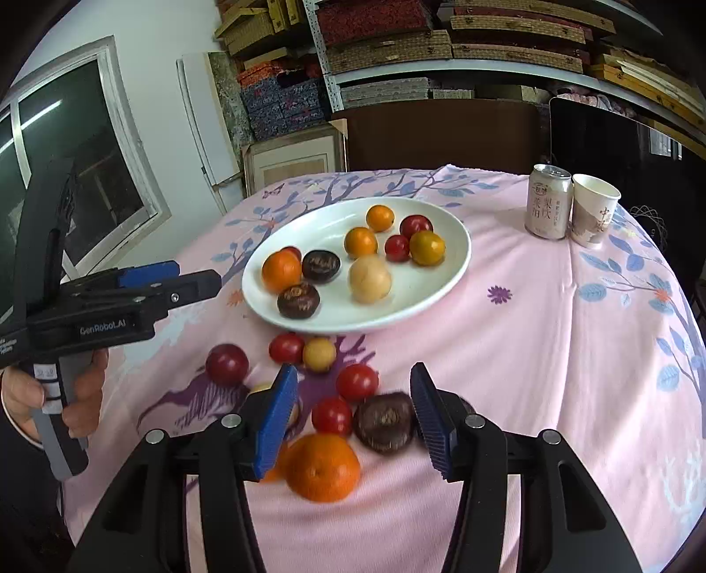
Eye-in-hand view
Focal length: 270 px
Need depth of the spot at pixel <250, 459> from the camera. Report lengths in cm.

~6.3 centimetres.

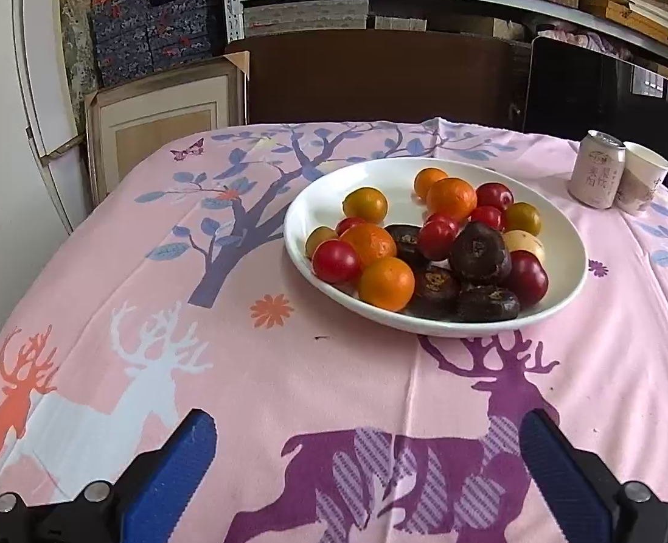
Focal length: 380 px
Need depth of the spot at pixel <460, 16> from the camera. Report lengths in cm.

~97.5 centimetres.

